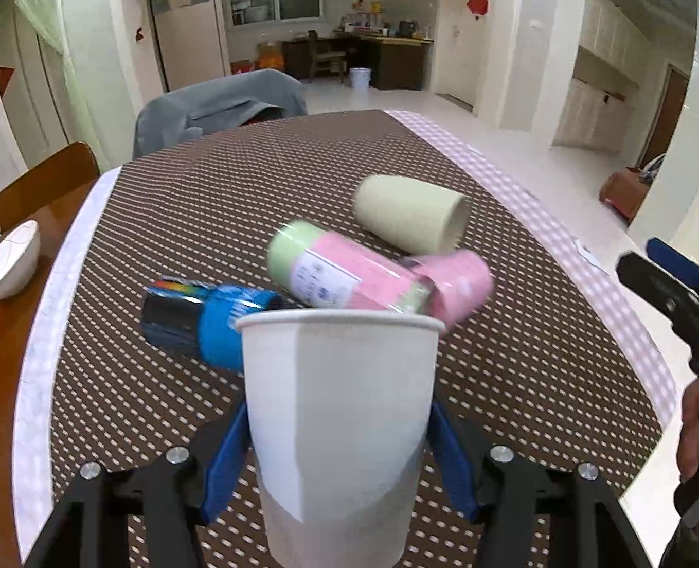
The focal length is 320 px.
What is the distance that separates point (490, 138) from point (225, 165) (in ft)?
8.990

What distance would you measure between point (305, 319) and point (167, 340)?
185 millimetres

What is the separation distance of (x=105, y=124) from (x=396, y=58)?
10.295 ft

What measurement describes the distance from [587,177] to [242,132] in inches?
120.71

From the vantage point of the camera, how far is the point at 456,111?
2.918 meters

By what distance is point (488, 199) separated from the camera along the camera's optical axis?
41.4cm

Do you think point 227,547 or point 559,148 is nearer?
point 227,547

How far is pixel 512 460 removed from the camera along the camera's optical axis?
0.221ft

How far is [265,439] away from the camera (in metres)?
0.084

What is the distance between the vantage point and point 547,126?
259.9cm

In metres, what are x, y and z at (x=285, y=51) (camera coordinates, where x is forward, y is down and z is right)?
(3.446, -3.242, -0.826)

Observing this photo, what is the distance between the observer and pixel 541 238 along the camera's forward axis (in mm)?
371

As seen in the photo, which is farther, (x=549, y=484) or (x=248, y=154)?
(x=248, y=154)

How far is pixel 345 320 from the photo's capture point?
0.261 ft

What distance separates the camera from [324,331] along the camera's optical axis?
7.9 cm

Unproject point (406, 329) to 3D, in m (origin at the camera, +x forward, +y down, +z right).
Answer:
(0.084, 0.012, 0.015)

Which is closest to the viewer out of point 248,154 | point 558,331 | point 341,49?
point 558,331
